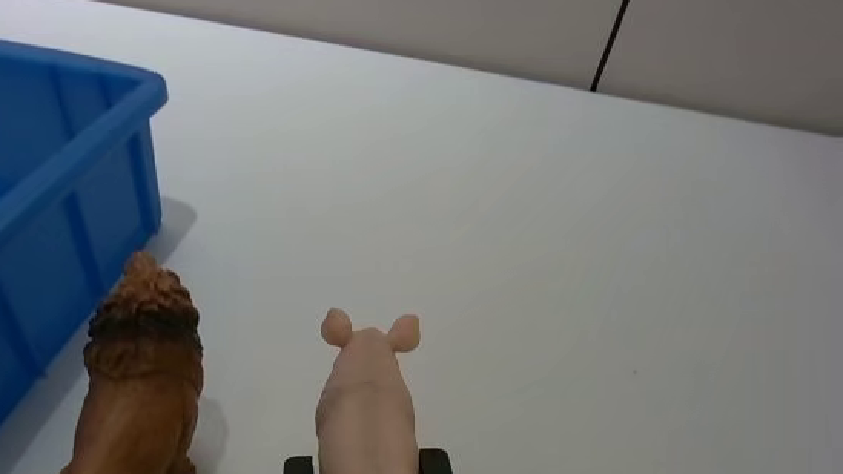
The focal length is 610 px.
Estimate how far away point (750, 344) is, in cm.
27.9
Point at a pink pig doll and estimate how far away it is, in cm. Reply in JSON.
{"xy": [366, 427], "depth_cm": 16.3}
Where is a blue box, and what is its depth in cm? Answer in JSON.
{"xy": [91, 91], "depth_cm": 26.4}
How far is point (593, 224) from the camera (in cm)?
33.9
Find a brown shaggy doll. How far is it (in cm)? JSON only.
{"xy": [135, 427], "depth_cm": 16.1}
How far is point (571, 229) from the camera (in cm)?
33.4
